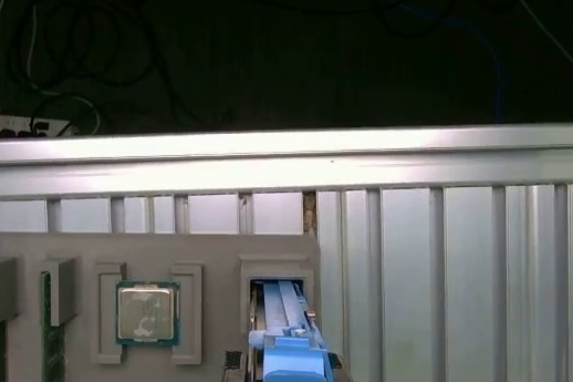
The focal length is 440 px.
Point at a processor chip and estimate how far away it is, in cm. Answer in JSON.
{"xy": [147, 306], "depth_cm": 25.1}
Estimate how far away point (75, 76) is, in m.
1.07
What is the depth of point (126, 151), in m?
0.27
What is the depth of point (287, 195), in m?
0.27
